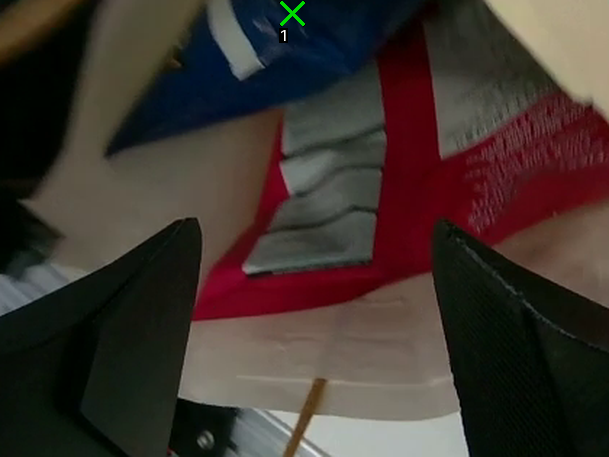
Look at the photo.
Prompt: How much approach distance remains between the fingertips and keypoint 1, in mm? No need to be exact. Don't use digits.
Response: Ninety-eight millimetres

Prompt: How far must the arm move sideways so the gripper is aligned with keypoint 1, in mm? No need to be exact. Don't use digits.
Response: Eight millimetres left

